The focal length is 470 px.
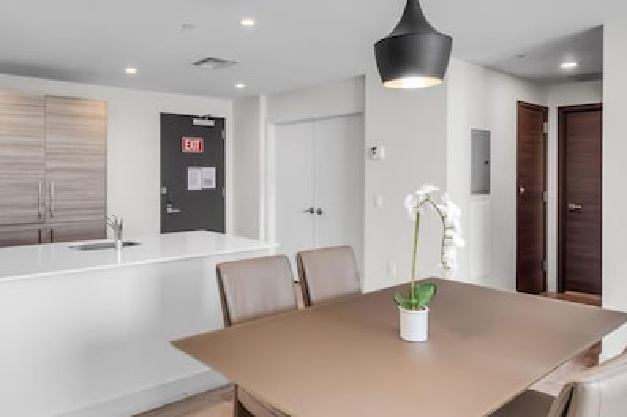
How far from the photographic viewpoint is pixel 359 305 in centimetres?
218

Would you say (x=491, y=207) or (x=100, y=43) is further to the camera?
(x=491, y=207)

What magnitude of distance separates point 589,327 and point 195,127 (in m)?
4.90

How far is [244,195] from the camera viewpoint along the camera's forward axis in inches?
245

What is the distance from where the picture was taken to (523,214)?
522 cm

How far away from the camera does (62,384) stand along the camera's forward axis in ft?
7.41

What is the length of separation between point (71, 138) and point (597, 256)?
18.0ft

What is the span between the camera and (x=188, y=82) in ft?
16.2

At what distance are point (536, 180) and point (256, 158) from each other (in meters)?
3.20

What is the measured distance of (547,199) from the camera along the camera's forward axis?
5.58m

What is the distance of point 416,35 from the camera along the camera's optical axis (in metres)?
1.64

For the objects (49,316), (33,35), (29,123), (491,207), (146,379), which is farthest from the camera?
(491,207)

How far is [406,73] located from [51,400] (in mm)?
2245

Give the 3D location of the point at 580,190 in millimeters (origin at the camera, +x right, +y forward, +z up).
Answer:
(2809, 5414, 213)

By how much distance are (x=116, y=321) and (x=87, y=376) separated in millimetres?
303

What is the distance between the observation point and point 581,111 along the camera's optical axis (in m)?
5.33

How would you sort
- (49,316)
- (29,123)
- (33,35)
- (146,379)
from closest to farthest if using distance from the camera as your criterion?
(49,316) → (146,379) → (33,35) → (29,123)

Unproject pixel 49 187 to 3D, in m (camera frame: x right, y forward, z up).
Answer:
(-2.47, 4.08, 0.20)

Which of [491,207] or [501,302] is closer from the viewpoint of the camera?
[501,302]

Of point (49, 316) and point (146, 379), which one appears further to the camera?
point (146, 379)

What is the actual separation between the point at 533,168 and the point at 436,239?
5.80 ft

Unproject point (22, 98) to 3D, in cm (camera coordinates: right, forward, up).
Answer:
(-264, 388, 100)

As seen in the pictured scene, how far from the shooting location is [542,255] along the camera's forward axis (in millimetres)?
5569
